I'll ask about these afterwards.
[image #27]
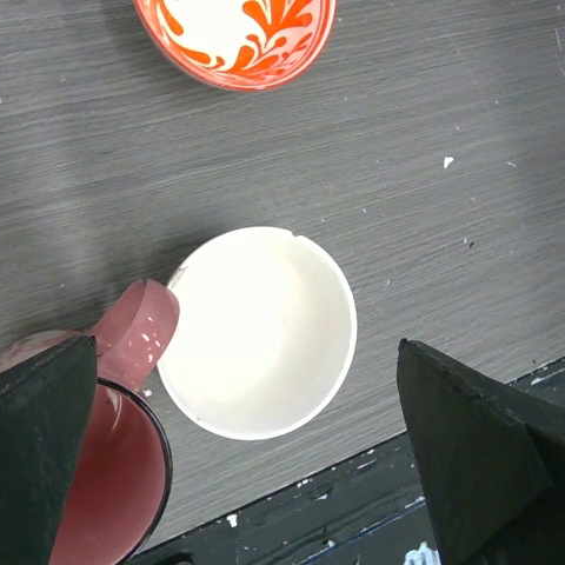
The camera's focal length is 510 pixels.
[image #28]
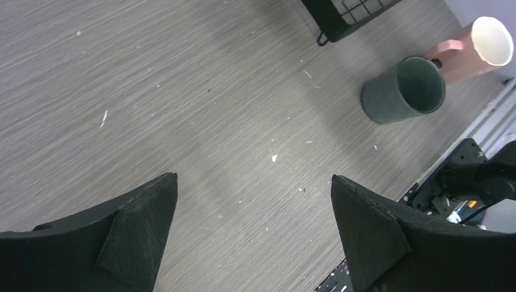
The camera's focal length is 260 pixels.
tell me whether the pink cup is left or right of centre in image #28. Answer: right
